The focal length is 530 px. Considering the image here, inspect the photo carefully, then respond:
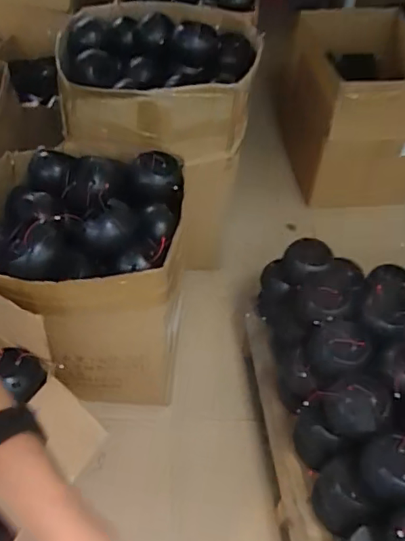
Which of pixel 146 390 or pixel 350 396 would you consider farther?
pixel 146 390

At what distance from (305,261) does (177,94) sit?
1.732 feet

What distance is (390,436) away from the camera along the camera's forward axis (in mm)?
1029

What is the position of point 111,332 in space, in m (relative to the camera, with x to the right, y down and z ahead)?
(-0.201, 0.136, 1.158)

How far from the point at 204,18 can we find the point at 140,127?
1.308 feet

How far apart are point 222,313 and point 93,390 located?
487 mm

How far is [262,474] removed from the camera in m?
1.36

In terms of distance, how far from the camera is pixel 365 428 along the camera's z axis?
41.21 inches

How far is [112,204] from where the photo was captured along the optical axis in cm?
107.6

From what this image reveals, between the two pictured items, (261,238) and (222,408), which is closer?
(222,408)

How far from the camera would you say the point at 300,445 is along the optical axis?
3.927ft

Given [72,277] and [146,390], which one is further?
[146,390]

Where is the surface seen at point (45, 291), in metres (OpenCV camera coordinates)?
(-0.315, 0.042, 1.043)

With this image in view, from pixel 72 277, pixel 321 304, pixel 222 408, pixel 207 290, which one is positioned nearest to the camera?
pixel 72 277

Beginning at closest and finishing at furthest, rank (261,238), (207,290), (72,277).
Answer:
(72,277)
(207,290)
(261,238)

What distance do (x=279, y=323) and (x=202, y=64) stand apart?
2.485 ft

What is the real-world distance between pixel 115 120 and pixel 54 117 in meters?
0.38

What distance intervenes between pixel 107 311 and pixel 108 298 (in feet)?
0.13

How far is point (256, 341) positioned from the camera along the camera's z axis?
54.85 inches

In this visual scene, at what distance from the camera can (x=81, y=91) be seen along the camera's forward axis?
131.1 cm

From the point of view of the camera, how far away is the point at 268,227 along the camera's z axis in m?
1.96

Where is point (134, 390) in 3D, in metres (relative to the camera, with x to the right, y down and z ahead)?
(-0.179, 0.314, 1.374)

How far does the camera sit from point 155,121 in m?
1.34
